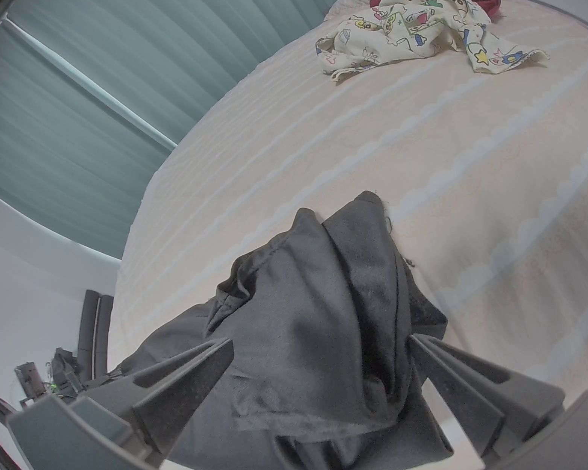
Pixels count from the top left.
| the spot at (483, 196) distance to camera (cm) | 10.5 |
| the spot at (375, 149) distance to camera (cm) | 18.2 |
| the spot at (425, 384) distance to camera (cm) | 8.0 |
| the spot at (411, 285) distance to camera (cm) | 11.5 |
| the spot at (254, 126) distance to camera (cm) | 40.1 |
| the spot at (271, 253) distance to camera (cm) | 17.9 |
